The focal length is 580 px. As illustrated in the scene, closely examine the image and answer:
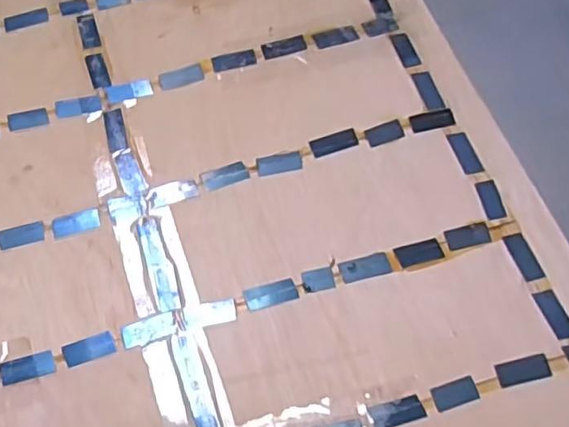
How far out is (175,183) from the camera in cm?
45.5

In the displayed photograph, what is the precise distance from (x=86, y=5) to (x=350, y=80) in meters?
0.246

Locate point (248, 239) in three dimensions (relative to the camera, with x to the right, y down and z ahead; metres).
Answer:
(-0.030, 0.020, 0.449)

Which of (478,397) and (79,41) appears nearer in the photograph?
(478,397)

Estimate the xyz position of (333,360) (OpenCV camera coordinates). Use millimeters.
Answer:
(31, 105, 428)

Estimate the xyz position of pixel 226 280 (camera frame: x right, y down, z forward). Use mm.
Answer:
(-45, 50, 433)

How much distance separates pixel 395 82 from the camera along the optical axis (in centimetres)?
52.6

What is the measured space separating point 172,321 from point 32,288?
4.24 inches

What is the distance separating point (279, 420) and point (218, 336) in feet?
0.227

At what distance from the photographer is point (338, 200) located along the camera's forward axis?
0.475 m

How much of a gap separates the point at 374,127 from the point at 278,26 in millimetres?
127

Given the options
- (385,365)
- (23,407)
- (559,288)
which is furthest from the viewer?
(559,288)

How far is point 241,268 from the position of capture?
0.439m

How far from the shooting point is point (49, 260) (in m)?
0.413

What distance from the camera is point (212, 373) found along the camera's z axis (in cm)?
40.7

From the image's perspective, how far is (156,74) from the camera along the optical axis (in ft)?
1.589

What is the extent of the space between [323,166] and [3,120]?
0.879 ft

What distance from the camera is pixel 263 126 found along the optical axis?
0.490 meters

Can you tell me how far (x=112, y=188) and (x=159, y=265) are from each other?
75 mm

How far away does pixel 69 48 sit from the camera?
0.483 m

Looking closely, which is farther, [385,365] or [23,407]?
[385,365]

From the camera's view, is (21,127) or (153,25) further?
(153,25)

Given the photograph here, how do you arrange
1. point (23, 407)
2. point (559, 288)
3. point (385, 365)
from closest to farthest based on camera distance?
1. point (23, 407)
2. point (385, 365)
3. point (559, 288)
